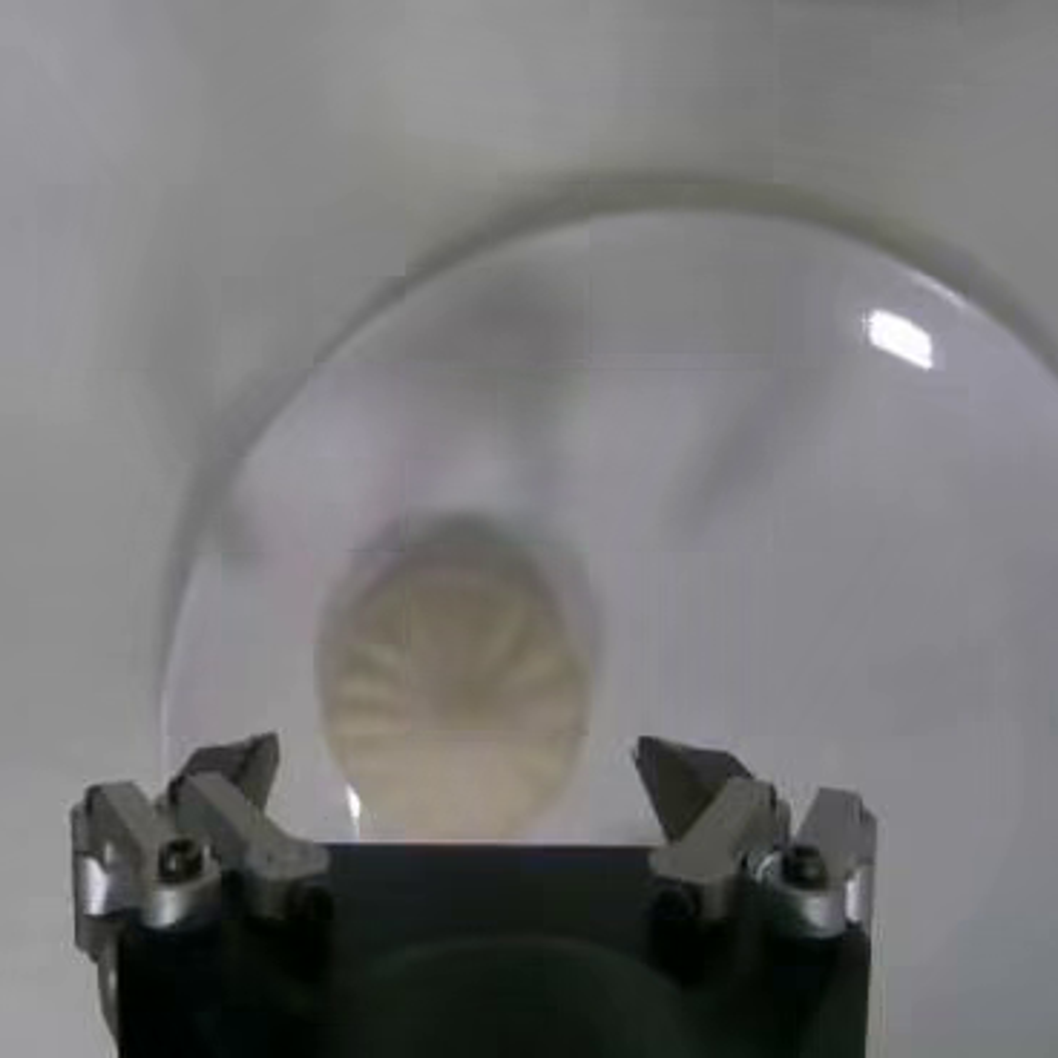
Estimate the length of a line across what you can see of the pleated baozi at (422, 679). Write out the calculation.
Physical size ≈ 8.5 cm
Edges: (317, 679), (590, 679)
Size in the image = 590 - 317 = 273 px
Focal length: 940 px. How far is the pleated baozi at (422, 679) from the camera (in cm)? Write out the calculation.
Distance = focal length * physical size / size in the image = 940 * 8.5 / 273 = 29.3 cm
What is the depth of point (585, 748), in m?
0.297
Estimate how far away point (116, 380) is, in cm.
29.0
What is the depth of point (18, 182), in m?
0.288
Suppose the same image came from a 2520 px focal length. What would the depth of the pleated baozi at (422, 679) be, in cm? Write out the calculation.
Distance = focal length * physical size / size in the image = 2520 * 8.5 / 273 = 78.5 cm
